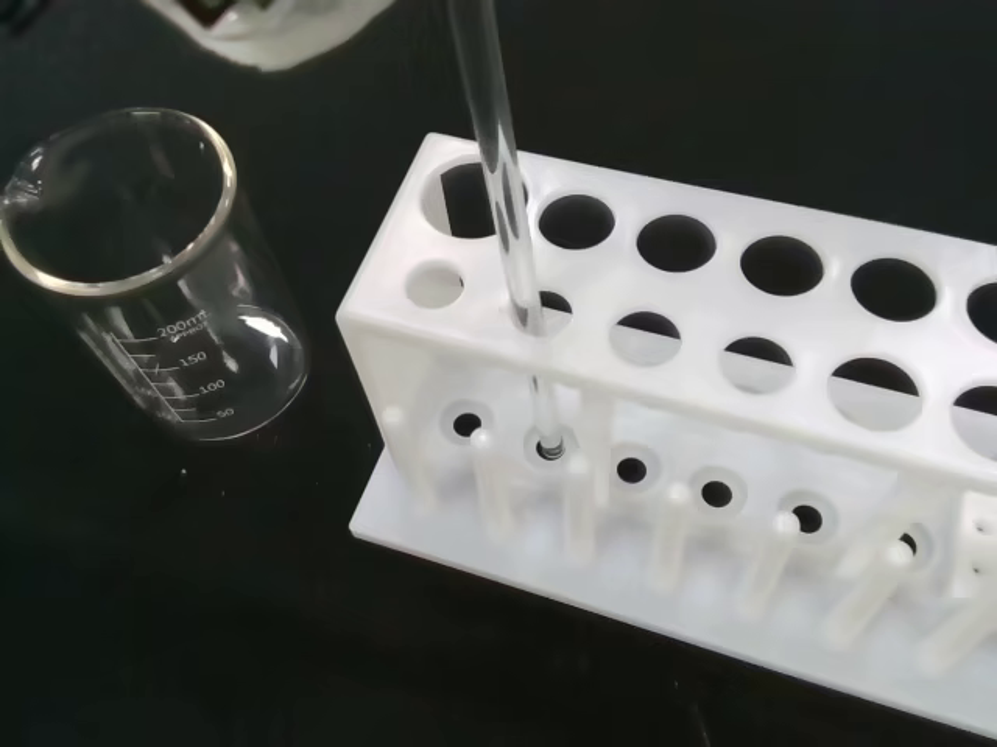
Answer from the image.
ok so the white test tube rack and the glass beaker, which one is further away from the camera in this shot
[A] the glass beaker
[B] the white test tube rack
[A] the glass beaker
